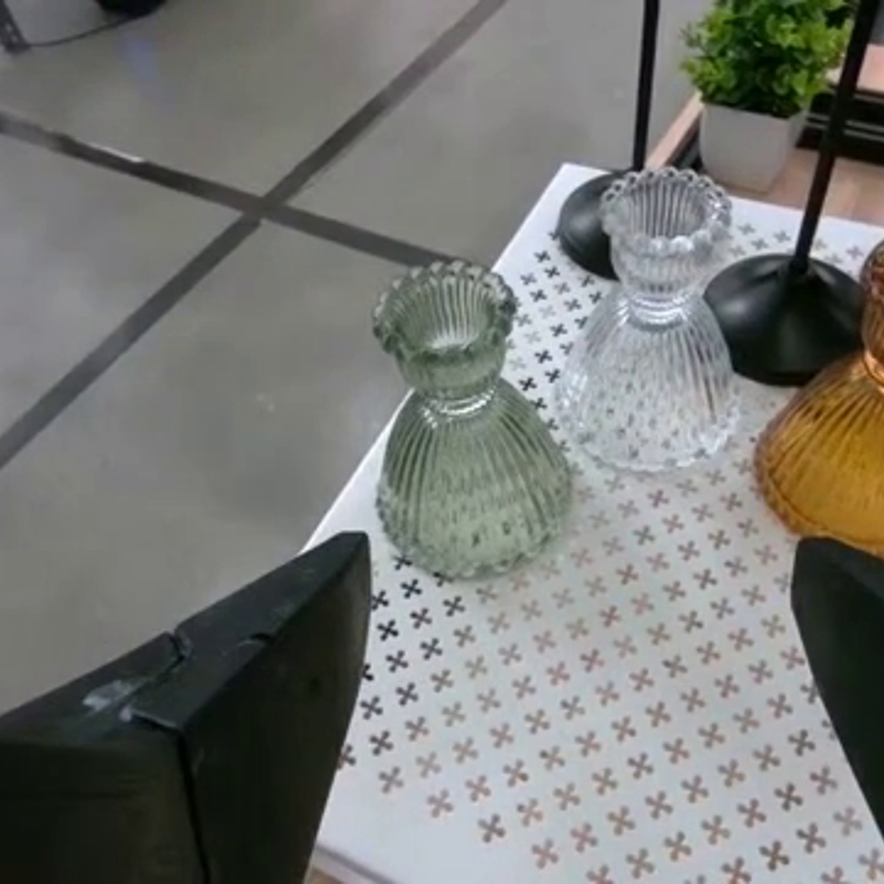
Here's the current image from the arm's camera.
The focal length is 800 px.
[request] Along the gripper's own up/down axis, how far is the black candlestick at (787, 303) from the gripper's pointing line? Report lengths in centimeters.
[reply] 0.4cm up.
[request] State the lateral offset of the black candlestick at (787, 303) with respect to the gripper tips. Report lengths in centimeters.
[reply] 9.2cm to the right.
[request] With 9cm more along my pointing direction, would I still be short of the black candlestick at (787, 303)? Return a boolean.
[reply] True
